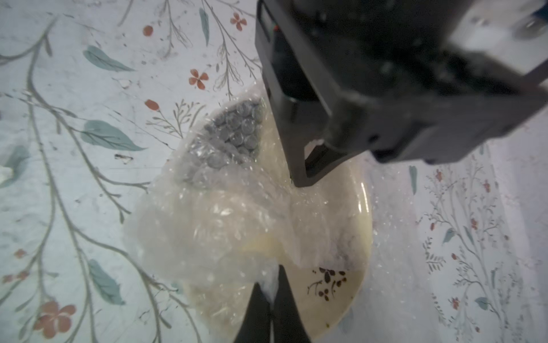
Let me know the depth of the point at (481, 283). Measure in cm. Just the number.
25.0

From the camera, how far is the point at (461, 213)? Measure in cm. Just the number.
25.5

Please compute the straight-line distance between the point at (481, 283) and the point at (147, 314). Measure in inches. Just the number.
14.9

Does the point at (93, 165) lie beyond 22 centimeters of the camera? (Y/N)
N.

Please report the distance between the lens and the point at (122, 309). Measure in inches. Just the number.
4.1

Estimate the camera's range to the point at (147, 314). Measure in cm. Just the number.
10.9

